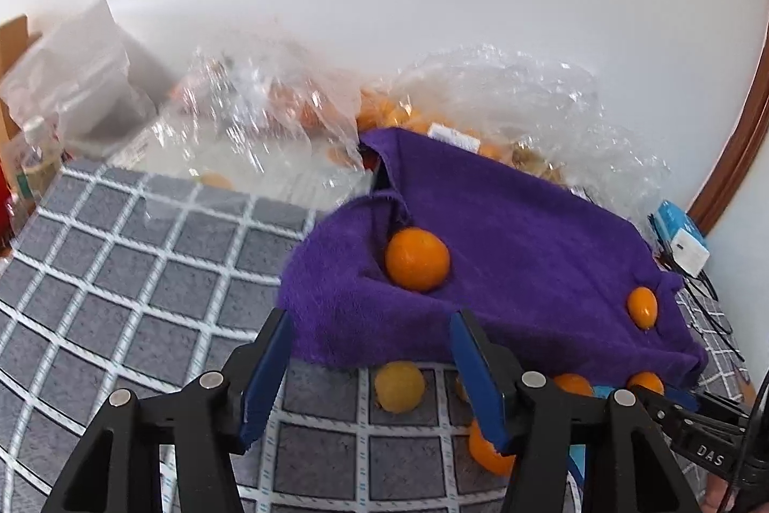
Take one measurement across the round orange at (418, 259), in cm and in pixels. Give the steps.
Actual size ≈ 4.0 cm
Opposite edges: (386, 249), (448, 270)
Size in the image = √((448 − 386)² + (270 − 249)²) = 65 px
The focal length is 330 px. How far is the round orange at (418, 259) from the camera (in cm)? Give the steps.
Depth = focal length × actual size / size in the image = 330 × 4.0 / 65 = 20.3 cm
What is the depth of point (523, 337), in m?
0.160
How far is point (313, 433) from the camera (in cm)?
12.7
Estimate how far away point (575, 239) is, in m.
0.315
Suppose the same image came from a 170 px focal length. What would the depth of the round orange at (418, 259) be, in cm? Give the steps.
Depth = focal length × actual size / size in the image = 170 × 4.0 / 65 = 10.5 cm
